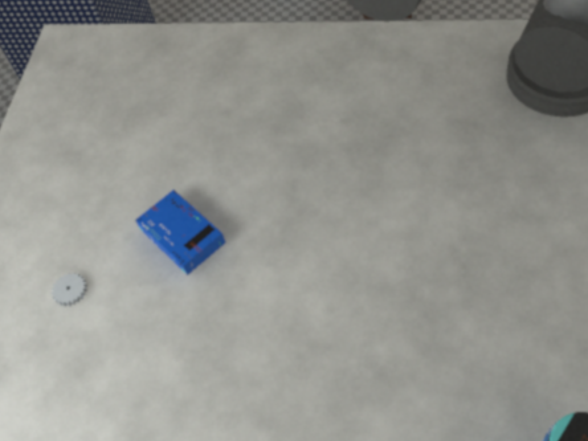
Operator: How far back from the lens is the surface at (162, 243)?
Robot: 92 centimetres
Operator: Which one's nearer, the gear seen at (69, 289) or the surface at (82, 52)?
Robot: The gear seen at (69, 289)
Operator: Does the box seen at (180, 232) lie beyond 200 centimetres of the camera?
Robot: No
Operator: What is the distance between the camera and the surface at (578, 401)?
Robot: 78 centimetres
